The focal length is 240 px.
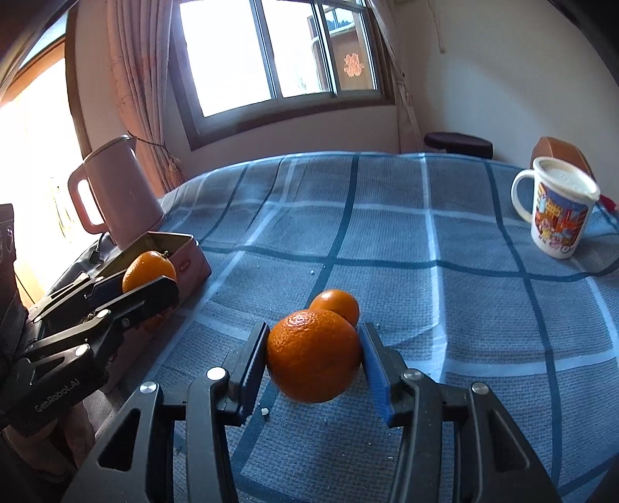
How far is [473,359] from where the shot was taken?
0.124 m

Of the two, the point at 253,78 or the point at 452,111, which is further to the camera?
the point at 452,111

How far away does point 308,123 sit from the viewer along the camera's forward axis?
1.352 metres

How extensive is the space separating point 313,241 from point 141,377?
0.759 feet

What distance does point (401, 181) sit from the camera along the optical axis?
0.296 m

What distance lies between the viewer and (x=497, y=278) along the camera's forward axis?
0.172m

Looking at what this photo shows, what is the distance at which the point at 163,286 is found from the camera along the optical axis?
0.115 m

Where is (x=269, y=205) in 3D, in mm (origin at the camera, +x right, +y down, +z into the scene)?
(-64, -91, 342)

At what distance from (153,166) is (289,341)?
3.678 feet

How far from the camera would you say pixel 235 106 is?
43.32 inches

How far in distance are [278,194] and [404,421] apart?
34.6cm

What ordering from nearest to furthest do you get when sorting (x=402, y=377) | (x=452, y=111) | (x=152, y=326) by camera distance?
(x=402, y=377)
(x=152, y=326)
(x=452, y=111)

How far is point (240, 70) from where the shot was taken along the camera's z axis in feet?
3.262

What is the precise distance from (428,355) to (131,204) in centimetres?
53.6

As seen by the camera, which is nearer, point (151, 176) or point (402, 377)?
point (402, 377)

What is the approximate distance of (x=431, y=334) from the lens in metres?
0.146

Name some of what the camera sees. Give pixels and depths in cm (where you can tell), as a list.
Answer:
- blue checked tablecloth [387,232]: 25.4 cm
- smaller orange [336,305]
- cartoon mug [559,211]
- pink kettle [116,194]: 34.0 cm
- tin [186,255]: 22.6 cm

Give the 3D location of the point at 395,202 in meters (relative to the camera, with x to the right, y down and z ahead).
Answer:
(0.108, -0.083, 0.289)
